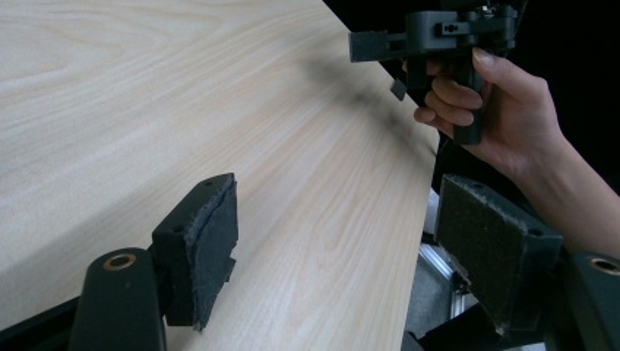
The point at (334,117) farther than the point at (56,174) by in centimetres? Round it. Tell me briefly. Depth difference is 15 centimeters.
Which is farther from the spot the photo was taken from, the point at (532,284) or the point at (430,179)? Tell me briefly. The point at (430,179).
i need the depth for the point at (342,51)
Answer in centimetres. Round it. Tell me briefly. Approximately 36 centimeters.
